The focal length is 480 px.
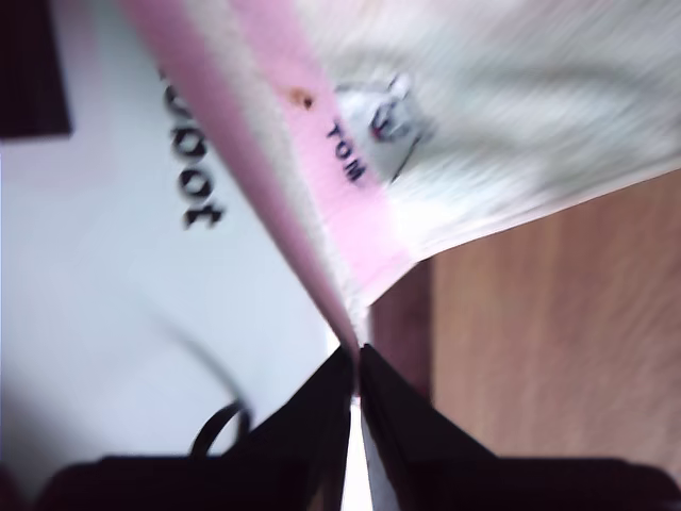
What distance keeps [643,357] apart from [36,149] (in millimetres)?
288

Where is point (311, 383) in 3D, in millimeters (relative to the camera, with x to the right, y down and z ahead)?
(-8, 27, 105)

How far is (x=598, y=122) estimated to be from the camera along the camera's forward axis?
0.573 ft

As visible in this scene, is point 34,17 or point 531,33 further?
point 34,17

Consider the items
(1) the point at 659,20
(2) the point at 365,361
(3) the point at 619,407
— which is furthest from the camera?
(3) the point at 619,407

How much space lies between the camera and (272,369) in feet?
0.79

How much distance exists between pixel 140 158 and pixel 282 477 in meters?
0.20

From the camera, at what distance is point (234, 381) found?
24.9cm

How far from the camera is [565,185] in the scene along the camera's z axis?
0.18 meters

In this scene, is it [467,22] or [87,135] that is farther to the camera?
[87,135]

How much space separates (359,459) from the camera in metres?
0.25

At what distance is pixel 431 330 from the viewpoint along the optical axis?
21.3cm

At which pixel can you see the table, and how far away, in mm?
(553, 352), 205 mm

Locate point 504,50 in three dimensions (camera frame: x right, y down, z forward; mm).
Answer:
(56, -74, 173)

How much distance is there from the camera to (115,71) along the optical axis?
217 millimetres

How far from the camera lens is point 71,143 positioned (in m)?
0.23

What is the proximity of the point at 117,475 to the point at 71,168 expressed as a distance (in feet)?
0.72

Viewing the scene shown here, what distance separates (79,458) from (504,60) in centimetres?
31.6
